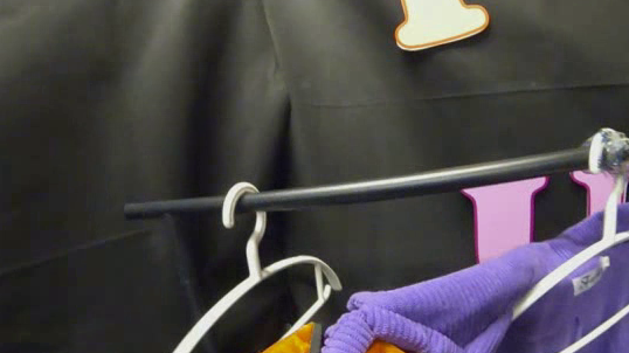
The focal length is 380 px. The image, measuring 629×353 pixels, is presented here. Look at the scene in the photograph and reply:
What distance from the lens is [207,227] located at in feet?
1.756

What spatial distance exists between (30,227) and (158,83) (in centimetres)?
28.0

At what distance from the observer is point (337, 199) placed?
0.886 ft

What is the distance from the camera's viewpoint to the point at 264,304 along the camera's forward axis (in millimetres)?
650

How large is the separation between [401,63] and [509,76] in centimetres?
18.6

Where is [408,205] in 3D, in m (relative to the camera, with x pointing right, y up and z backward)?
(0.159, -0.057, -0.619)

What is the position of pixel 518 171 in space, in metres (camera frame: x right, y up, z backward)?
(0.138, 0.002, -0.227)

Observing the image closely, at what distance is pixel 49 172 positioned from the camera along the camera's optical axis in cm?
34.8

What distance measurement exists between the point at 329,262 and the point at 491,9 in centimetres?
59.3

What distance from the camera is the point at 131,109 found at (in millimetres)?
442

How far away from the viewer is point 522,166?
226 millimetres

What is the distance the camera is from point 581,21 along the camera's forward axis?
1.477ft

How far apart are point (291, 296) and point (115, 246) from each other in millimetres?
409

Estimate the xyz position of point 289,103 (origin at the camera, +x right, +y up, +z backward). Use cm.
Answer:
(-4.8, 15.6, -69.1)

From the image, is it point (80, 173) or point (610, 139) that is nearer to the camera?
point (610, 139)

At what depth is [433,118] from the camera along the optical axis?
587mm

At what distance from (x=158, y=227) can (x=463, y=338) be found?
41.5cm

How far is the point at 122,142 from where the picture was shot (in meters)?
0.428

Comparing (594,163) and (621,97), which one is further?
(621,97)

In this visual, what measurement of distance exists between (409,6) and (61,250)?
67.3cm

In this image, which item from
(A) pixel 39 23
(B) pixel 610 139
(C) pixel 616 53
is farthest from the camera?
(C) pixel 616 53

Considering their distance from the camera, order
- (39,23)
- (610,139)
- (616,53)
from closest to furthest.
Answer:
(610,139)
(39,23)
(616,53)

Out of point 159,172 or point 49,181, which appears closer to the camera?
point 49,181
